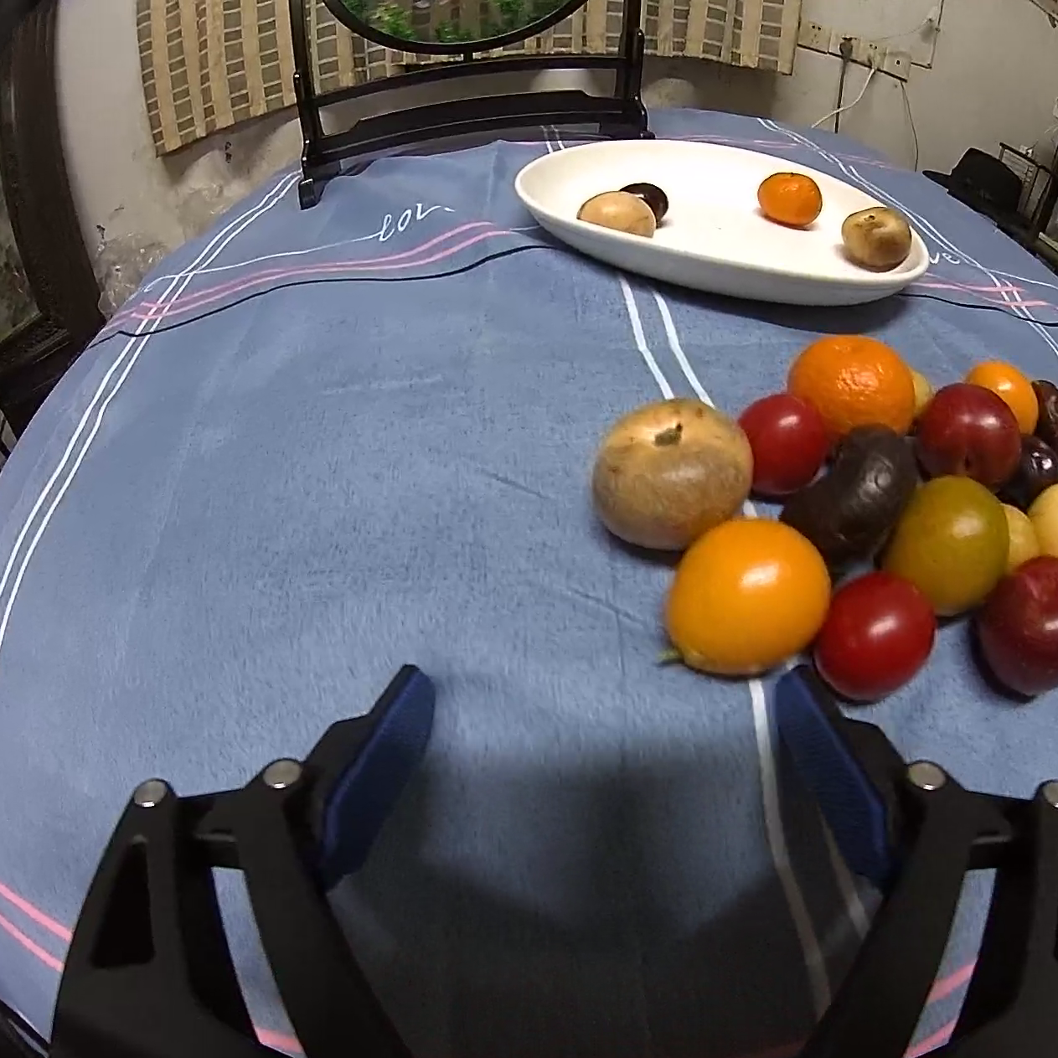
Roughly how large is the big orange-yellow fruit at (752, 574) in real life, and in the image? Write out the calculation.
Physical size: about 3.6 cm
Endpoints: (733, 676), (764, 518)
Apparent size = sqrt((764 - 733)^2 + (676 - 518)^2) = 161 px
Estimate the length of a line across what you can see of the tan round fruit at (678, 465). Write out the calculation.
Physical size: about 4.4 cm
Endpoints: (600, 519), (738, 425)
Apparent size = sqrt((738 - 600)^2 + (519 - 425)^2) = 167 px
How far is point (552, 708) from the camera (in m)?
0.114
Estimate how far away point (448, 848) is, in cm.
9.4
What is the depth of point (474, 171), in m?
0.344
